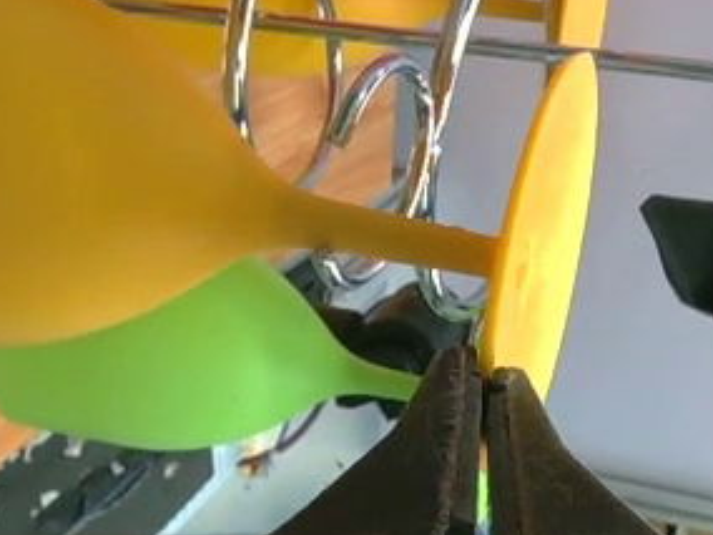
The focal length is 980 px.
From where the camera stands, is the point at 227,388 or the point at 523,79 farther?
the point at 523,79

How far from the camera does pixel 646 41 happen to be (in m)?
0.840

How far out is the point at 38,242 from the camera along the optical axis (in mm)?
180

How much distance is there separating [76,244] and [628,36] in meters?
0.753

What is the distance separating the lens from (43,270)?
183 mm

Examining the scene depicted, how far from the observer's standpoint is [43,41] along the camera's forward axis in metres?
0.181

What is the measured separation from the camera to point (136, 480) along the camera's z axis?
0.584m

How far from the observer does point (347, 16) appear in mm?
345

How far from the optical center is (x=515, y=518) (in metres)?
0.081

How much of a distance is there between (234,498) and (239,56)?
526 mm

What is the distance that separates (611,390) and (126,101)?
841mm

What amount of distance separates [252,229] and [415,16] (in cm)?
19.5

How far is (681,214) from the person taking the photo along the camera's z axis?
530 millimetres

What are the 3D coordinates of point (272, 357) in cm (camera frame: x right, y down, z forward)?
(-2.6, 2.9, 32.6)

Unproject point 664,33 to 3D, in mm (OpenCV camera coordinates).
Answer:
(270, -206, 833)

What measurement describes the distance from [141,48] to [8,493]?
1.160 feet

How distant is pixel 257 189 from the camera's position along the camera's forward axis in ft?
0.592

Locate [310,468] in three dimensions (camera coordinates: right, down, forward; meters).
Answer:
(-0.037, 0.168, 0.839)

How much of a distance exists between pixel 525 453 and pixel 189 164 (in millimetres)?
102
